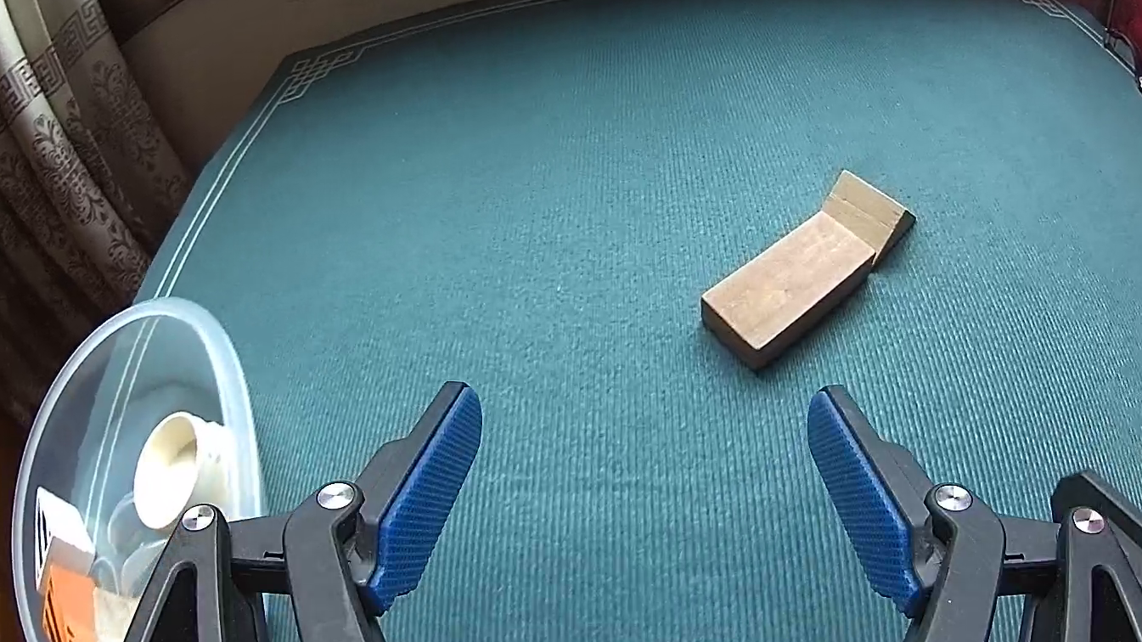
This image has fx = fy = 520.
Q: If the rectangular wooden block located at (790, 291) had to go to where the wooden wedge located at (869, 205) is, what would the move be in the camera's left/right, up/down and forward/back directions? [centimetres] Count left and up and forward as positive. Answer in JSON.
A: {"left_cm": -3.8, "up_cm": 3.0, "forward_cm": 1.9}
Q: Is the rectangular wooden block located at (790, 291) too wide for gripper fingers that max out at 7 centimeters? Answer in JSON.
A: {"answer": false}
